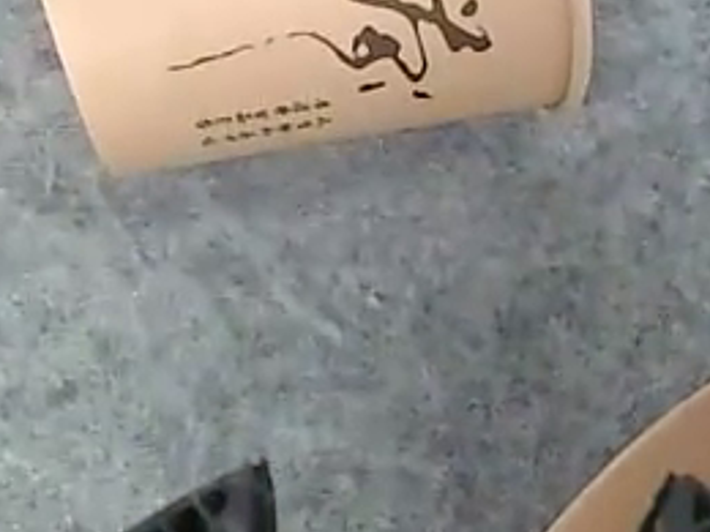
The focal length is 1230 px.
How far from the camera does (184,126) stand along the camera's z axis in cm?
21.4

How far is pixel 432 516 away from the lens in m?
0.230

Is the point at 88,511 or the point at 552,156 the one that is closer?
the point at 88,511

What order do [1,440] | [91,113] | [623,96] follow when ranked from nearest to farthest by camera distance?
[91,113], [1,440], [623,96]

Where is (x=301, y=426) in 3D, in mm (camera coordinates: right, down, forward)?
(-10, 31, 234)

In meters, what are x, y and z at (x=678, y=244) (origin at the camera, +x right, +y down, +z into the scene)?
(0.066, -0.004, 0.252)

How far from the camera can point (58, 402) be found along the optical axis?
0.235m

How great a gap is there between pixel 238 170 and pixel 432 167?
0.130 feet

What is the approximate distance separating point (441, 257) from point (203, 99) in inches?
2.48

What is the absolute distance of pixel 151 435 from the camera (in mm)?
233

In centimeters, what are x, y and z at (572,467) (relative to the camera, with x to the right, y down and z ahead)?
(4.2, 3.9, 23.5)

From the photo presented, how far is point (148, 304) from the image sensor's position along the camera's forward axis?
0.241 m

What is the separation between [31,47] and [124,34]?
62 mm

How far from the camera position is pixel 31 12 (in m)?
0.259

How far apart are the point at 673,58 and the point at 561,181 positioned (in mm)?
39

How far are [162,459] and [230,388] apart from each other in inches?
0.73

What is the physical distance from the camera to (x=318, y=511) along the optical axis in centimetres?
22.9

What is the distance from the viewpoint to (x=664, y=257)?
0.821 feet

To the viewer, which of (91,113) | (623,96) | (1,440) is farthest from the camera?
(623,96)

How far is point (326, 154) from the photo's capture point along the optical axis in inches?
9.96

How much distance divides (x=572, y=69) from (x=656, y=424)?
67 mm

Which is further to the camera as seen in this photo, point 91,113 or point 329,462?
point 329,462

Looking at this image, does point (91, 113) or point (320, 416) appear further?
point (320, 416)
